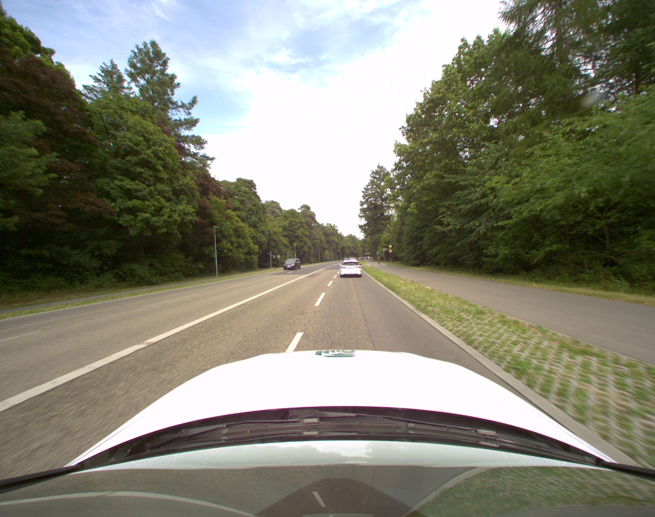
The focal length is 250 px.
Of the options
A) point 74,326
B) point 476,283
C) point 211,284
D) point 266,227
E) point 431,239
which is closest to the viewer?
point 74,326

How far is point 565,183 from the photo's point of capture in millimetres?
10422

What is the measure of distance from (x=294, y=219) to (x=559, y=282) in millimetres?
62568

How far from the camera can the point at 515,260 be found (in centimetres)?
1361

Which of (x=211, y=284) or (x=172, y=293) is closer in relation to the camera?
(x=172, y=293)

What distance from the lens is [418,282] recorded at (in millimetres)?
14101

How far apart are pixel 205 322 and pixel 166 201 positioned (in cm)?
1619

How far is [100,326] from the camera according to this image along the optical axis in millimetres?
5843

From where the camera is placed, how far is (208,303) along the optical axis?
8760mm

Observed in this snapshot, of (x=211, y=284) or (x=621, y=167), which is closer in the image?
(x=621, y=167)

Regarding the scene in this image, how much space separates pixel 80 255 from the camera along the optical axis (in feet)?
49.3

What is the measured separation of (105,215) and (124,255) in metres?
5.85

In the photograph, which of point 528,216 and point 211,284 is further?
point 211,284

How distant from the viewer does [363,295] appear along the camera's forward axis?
32.6ft

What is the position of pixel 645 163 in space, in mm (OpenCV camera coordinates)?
(9058, -2680, 7079)

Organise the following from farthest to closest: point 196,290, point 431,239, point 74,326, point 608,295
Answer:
point 431,239 → point 196,290 → point 608,295 → point 74,326

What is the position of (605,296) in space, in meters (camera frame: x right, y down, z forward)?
(8.23, 1.18, 7.38)

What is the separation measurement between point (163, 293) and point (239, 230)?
23373 millimetres

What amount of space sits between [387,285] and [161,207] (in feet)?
53.7

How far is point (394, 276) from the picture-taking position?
733 inches

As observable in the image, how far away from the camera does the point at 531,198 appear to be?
37.1 ft

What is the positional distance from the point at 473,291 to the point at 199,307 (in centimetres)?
1015

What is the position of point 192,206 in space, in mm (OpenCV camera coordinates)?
(-11596, -4108, 20360)
